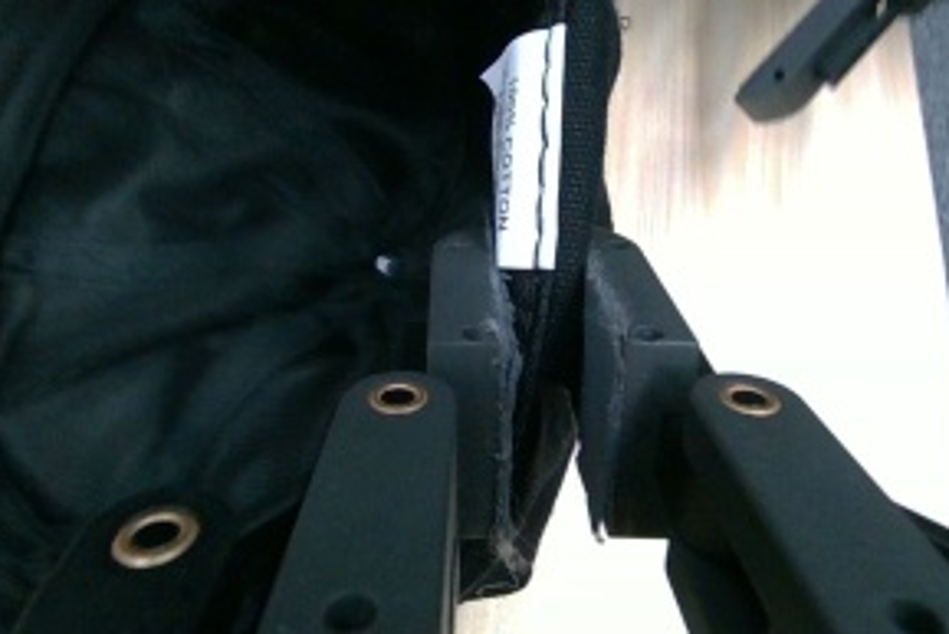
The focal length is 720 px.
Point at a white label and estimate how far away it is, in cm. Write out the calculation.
Position in the image: (520, 80)
Opposite edges: (523, 37), (523, 267)
Size in the image = 267 - 37 = 230 px
Real size ~ 3.1 cm
Depth = focal length * real size / size in the image = 720 * 3.1 / 230 = 9.7 cm
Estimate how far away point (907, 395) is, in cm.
20.2
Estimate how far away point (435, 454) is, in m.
0.06
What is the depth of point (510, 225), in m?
0.10
